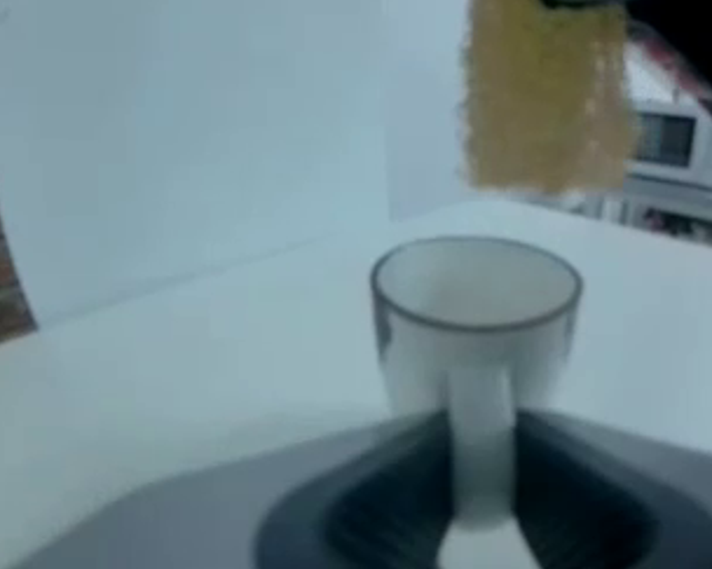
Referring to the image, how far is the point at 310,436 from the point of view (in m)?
0.190

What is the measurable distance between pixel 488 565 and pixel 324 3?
0.468 meters

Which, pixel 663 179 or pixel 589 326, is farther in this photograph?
pixel 663 179

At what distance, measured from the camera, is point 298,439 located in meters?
0.190

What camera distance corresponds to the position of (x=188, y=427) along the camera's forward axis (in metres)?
0.203

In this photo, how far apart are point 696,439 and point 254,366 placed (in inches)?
10.62

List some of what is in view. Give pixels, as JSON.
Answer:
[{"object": "cup", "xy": [474, 312]}]

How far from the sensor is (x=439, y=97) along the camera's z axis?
67.9 centimetres

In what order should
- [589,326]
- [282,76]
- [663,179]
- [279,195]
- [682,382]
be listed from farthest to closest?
[663,179]
[279,195]
[282,76]
[589,326]
[682,382]

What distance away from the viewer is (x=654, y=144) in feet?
2.338

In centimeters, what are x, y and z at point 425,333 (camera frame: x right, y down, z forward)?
(2.1, 1.6, 11.3)

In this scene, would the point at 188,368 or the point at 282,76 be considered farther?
the point at 282,76

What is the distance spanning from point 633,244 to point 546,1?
38.5 centimetres

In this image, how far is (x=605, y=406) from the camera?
0.533 ft

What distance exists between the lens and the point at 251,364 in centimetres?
24.9

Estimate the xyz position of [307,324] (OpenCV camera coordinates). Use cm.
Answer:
(-3.7, 3.1, 28.6)

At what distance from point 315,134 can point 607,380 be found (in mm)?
367

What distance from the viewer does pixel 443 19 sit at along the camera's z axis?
608 mm
